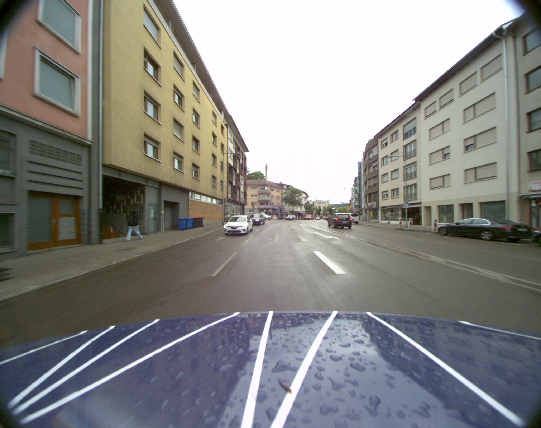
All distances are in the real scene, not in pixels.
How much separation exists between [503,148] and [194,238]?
2512 centimetres

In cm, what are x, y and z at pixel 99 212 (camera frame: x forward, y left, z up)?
(944, 854, 21)

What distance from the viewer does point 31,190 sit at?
7.00m

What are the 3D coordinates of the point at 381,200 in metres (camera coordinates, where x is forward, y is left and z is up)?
(33.30, -19.19, 2.79)

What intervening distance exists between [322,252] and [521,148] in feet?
61.9

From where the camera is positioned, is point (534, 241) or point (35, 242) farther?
point (534, 241)

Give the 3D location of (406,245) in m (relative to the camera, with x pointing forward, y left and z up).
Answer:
(9.97, -7.09, -1.52)

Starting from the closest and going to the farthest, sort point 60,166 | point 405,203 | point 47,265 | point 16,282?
point 16,282 → point 47,265 → point 60,166 → point 405,203

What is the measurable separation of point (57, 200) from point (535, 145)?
28735 mm

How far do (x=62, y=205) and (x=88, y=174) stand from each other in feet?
5.64

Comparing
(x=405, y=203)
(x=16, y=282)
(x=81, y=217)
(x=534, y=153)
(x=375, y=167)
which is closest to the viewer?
(x=16, y=282)

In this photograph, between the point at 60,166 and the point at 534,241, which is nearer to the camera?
the point at 60,166

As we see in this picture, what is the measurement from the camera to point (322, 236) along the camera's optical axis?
13844 millimetres

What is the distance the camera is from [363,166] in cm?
5043

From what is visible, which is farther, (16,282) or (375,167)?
(375,167)

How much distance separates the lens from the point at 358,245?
9.63 meters

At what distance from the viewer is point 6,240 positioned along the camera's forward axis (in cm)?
644

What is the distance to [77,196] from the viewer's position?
8.56 meters

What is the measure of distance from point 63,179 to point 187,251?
5.84m

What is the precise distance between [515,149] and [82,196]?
93.1 feet

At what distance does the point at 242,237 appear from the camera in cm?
1353

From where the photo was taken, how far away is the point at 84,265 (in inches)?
252

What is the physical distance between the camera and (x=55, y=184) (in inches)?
304
